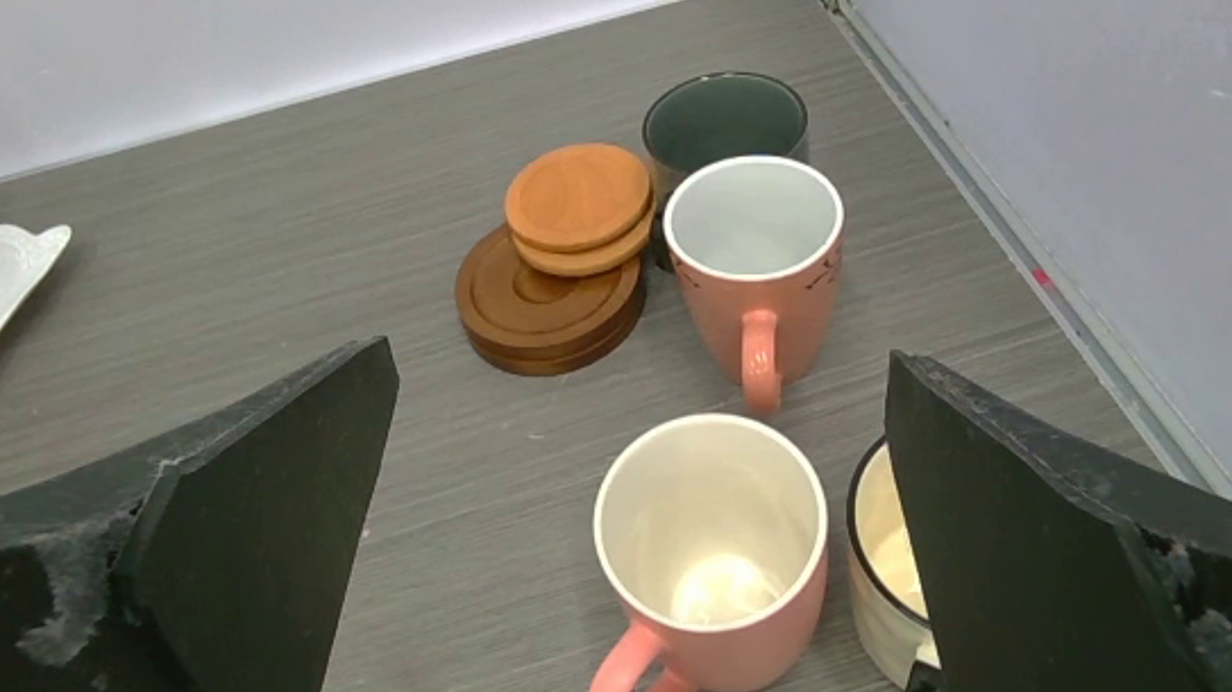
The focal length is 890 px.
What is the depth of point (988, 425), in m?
0.107
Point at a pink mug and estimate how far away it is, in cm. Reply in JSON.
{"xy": [709, 509], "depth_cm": 36.1}
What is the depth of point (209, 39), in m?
0.697
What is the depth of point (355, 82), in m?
0.741
